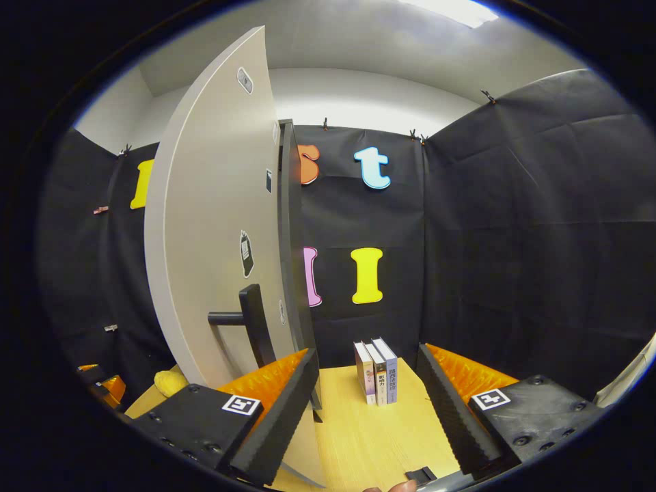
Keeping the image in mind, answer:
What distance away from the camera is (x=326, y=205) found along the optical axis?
3.055 feet

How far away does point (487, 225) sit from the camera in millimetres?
600

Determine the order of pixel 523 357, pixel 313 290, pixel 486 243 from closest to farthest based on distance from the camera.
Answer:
1. pixel 523 357
2. pixel 486 243
3. pixel 313 290

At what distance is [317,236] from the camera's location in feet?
3.053

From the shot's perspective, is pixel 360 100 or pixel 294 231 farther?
pixel 360 100

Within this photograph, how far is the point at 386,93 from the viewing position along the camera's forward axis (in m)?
1.014

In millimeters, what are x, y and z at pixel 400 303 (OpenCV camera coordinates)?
(343, 315, 986)

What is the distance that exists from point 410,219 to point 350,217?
0.292m

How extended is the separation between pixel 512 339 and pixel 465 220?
0.532 meters

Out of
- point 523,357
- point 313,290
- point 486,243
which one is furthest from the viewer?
point 313,290

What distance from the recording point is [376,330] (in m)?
0.975

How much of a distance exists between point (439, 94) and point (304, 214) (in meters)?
1.394

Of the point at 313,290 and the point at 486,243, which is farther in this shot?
the point at 313,290

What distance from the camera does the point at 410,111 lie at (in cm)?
102.6

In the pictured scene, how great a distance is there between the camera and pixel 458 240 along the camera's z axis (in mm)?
757

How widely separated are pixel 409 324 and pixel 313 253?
0.627 metres

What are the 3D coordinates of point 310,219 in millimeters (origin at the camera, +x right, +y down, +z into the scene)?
(-75, -129, 924)

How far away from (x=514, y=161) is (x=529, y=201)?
6.12 inches

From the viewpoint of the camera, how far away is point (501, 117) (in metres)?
0.430

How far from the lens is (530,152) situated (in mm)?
366

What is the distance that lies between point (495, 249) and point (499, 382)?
696 millimetres

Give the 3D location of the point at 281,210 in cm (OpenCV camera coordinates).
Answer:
(-8.5, -7.2, 38.8)

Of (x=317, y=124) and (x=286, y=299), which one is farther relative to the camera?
(x=317, y=124)
